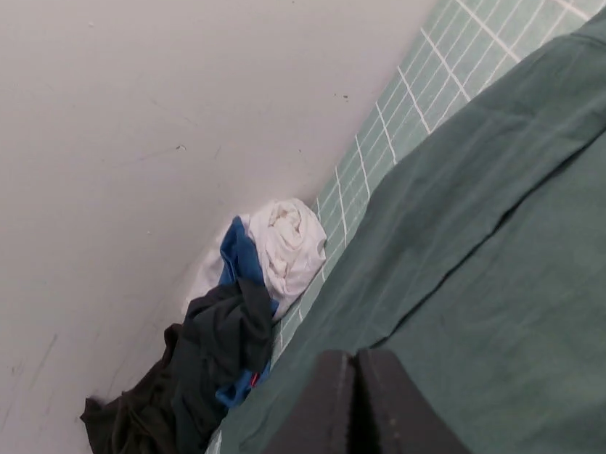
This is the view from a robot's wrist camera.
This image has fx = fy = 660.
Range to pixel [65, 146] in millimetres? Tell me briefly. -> The z-distance from the camera to pixel [65, 146] is 796 millimetres.
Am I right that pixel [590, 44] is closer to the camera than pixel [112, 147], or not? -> Yes
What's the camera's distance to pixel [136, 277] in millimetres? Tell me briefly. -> Looking through the camera, pixel [136, 277] is about 899 millimetres away.
